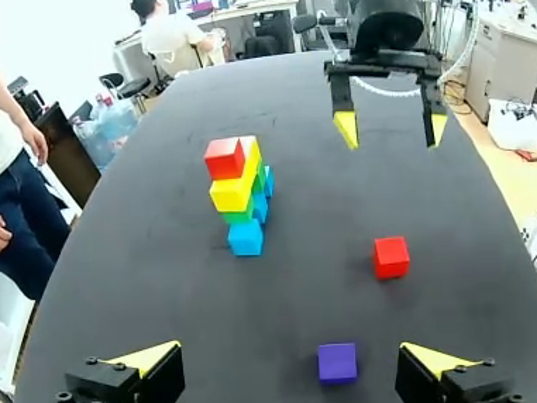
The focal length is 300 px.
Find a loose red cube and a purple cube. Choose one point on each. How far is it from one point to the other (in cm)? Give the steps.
Loose red cube: pixel (389, 257), depth: about 27.9 cm
Purple cube: pixel (337, 364), depth: about 22.5 cm
Gap across the image: about 10.3 cm
Depth gap = 27.9 - 22.5 = 5.4 cm
Distance = sqrt(gap across the image^2 + depth gap^2) = sqrt(10.3^2 + 5.4^2) = 11.6 cm
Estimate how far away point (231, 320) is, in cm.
29.3
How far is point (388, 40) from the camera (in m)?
0.246
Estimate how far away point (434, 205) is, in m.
0.347
